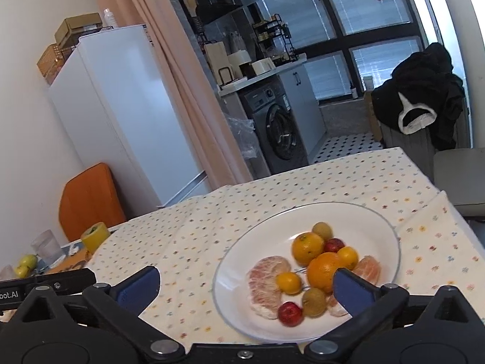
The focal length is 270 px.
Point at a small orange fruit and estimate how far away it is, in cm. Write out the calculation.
Pixel: (308, 245)
Edges: (294, 257), (319, 236)
Apparent size = sqrt((319 - 294)^2 + (257 - 236)^2) = 33 px
Physical size: about 3.8 cm
Distance = focal length * physical size / apparent size = 270 * 3.8 / 33 = 31.1 cm
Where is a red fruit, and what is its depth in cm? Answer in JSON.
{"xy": [290, 314], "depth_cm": 23.8}
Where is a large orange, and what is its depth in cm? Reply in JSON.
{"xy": [322, 268], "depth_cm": 24.8}
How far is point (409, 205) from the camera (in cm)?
32.5
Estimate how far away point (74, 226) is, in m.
1.219
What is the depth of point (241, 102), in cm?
162.4
